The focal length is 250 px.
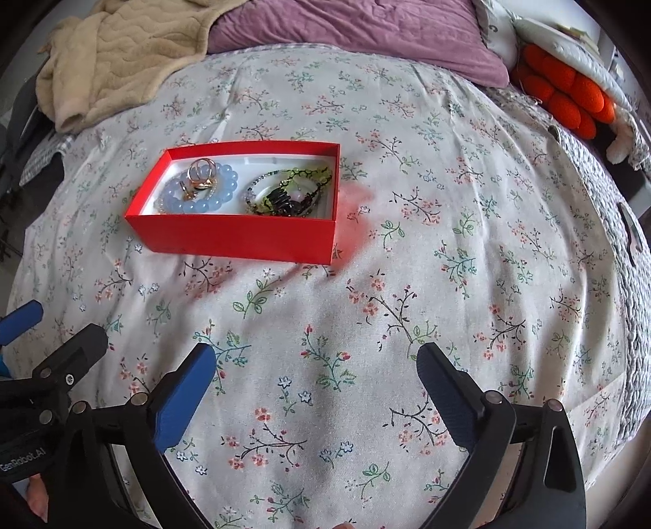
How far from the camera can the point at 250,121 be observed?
11.48 inches

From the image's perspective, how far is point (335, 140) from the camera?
27.2 cm

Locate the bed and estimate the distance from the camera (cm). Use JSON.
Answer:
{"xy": [406, 325], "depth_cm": 18.3}

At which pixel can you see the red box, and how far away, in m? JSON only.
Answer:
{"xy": [234, 236], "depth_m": 0.180}

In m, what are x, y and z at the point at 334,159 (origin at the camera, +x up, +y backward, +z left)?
(0.103, -0.206, -0.014)

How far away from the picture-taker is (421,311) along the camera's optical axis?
0.611ft

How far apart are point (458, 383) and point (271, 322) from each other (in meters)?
0.143

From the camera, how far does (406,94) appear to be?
0.305 m

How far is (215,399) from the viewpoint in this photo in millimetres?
156

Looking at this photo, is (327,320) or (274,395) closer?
(274,395)

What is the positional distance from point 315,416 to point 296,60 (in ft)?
1.676

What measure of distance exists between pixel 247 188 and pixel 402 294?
157 millimetres

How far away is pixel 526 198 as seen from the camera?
242 millimetres

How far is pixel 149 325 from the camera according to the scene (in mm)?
182

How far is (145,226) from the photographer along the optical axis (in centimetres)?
17.1

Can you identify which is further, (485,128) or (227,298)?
(485,128)

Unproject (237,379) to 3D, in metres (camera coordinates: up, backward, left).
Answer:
(-0.077, -0.167, 0.060)

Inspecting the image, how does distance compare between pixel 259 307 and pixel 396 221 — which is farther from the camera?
pixel 396 221

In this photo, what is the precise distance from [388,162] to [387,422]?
0.847 feet
